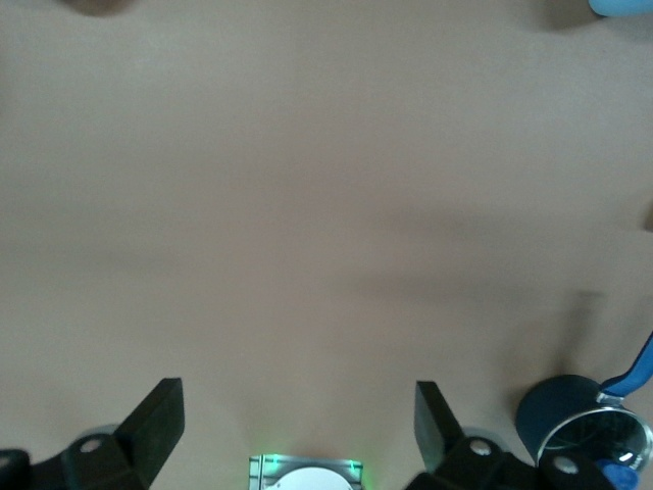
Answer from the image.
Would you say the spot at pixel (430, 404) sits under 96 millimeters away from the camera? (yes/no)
No.
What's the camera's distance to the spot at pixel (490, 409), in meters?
0.647 meters.
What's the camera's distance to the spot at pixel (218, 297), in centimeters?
57.2 centimeters.
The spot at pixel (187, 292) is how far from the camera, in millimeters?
568 millimeters.
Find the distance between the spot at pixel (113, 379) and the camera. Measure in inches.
24.1 inches.
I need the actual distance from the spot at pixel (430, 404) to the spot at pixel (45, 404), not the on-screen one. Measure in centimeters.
72.2 centimeters.
